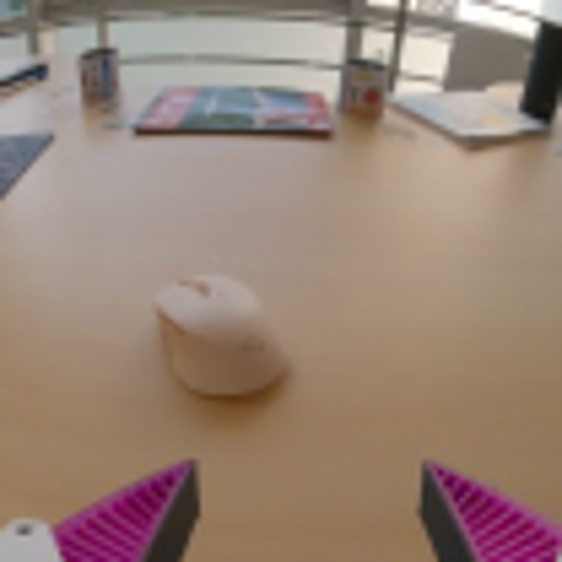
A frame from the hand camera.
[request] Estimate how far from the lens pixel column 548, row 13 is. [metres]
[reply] Roughly 1.656 metres from the viewpoint.
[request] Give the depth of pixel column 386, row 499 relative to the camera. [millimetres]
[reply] The camera is 244 millimetres from pixel column 386, row 499.
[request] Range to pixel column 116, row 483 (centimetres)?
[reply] Depth: 24.3 centimetres.
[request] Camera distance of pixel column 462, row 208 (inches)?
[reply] Maybe 19.7 inches.
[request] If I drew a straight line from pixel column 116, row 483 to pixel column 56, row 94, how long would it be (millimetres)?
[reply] About 783 millimetres, straight-line.
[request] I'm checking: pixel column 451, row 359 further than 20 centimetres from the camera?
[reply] yes
